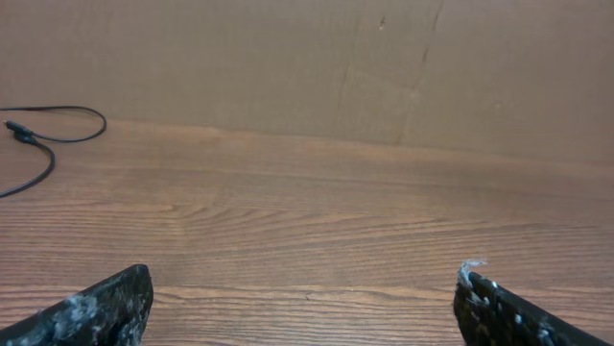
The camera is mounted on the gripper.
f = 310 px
> Does the cardboard wall at x=385, y=66 sit beyond the 100 centimeters mark from the camera? True or false?
False
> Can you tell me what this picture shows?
A wood-grain surface with a plain brownish wall behind it, a black cable at the left, and two dark gripper fingertips at the bottom corners.
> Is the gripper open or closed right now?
It's open.
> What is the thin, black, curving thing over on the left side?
It is a black cable with a connector on its end.
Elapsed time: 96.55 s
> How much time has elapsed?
96.55 s
